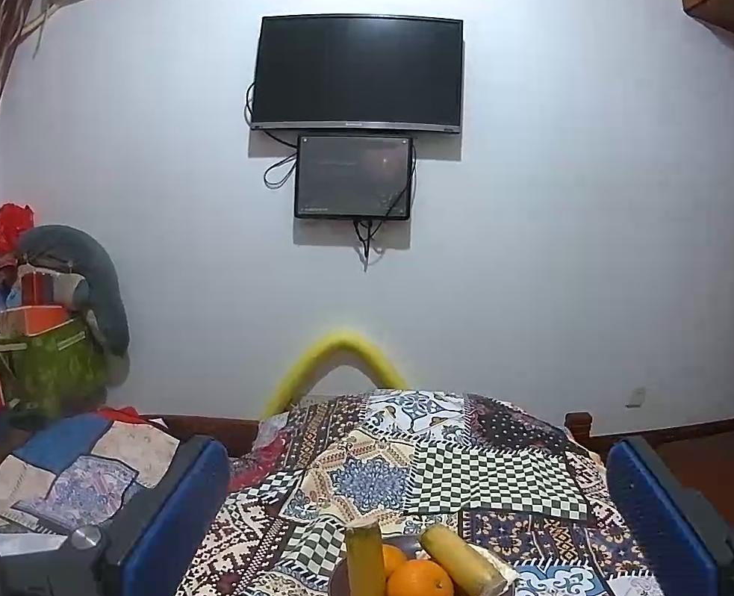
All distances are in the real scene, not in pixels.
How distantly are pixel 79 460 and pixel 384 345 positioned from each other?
1123 mm

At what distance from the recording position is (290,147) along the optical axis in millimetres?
1571

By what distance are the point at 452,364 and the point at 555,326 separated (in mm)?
431

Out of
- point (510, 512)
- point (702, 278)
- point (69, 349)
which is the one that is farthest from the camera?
point (702, 278)

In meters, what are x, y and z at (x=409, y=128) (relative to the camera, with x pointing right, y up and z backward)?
(0.135, 0.577, -1.482)

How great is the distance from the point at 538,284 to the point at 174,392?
4.903ft

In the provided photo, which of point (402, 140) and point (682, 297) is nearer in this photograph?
point (402, 140)

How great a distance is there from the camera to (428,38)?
4.673 feet

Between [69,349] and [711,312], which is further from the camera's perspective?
[711,312]

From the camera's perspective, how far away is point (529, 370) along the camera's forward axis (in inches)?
67.00

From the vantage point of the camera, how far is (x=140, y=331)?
167.8 centimetres

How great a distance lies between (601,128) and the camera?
1.52 m

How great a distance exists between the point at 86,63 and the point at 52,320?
3.534ft

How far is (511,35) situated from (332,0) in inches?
27.10

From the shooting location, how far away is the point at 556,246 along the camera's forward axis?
1.61 meters

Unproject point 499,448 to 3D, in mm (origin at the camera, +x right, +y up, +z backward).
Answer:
(230, -267, -759)

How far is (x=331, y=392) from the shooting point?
1.70 m

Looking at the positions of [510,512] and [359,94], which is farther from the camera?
[359,94]

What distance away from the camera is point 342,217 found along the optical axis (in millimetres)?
1543

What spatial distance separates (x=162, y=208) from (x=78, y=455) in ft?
3.30

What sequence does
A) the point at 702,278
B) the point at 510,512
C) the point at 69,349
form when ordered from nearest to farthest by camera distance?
the point at 510,512
the point at 69,349
the point at 702,278

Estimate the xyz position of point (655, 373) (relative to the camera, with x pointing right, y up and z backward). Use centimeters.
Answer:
(125.7, -32.8, -170.7)

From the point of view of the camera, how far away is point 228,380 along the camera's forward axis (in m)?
1.71
